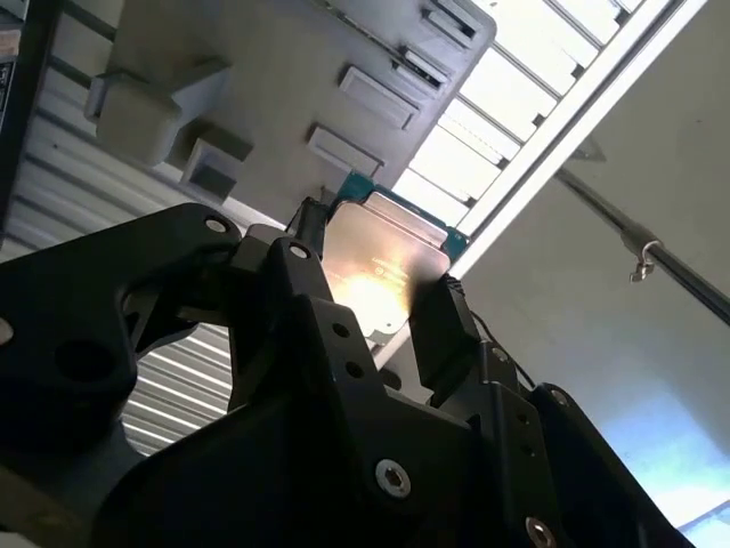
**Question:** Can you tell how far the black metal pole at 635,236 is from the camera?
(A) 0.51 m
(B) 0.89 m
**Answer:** A

